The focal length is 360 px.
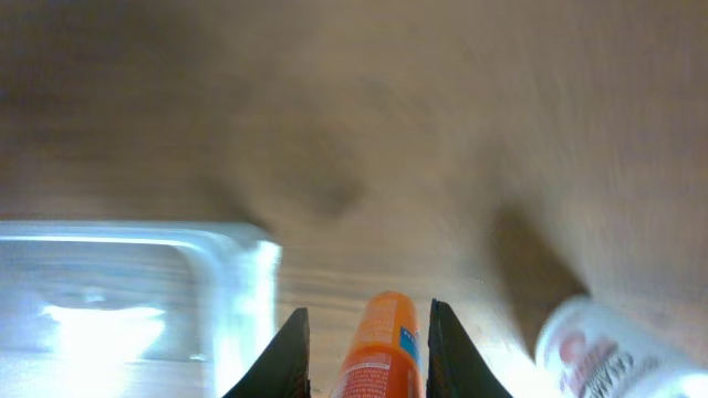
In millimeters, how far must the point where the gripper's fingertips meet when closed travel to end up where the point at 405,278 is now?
167

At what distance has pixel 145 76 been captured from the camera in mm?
272

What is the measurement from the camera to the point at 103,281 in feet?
0.938

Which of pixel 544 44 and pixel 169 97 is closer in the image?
pixel 544 44

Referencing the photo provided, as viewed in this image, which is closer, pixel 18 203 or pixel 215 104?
pixel 215 104

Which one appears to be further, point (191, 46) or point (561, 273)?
point (191, 46)

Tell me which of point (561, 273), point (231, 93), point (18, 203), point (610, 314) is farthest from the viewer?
point (18, 203)

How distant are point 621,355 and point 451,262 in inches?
4.07

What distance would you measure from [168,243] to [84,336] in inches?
4.37

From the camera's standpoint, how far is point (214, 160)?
0.269 metres

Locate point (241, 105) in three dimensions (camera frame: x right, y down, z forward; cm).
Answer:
(-8.0, -6.8, 26.4)

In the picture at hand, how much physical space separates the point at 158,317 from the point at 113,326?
0.042 metres

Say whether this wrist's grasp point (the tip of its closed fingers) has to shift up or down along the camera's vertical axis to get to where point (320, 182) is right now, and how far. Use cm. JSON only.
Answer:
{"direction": "up", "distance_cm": 4.6}

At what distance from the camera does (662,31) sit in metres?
0.227

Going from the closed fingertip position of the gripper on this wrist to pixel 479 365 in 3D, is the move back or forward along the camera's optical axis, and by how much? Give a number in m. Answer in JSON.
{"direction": "back", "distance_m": 0.031}

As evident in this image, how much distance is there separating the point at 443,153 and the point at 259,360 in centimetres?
20.8

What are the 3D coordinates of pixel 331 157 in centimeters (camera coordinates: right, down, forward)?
(-1.4, -2.9, 25.8)

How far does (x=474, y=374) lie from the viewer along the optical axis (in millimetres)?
62

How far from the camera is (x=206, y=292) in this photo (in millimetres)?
275

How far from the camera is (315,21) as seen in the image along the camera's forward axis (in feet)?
0.832

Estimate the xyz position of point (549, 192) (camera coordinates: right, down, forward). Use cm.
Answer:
(13.4, -0.3, 24.1)

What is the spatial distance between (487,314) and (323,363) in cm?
12.4

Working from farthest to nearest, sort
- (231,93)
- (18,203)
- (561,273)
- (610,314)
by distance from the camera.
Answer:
(18,203)
(231,93)
(561,273)
(610,314)

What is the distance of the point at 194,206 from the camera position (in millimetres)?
273

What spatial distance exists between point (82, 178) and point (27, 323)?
0.134 m

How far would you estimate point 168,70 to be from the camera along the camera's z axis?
269 mm

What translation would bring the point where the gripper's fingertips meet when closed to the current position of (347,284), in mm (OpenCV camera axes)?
(-2, 28, 167)
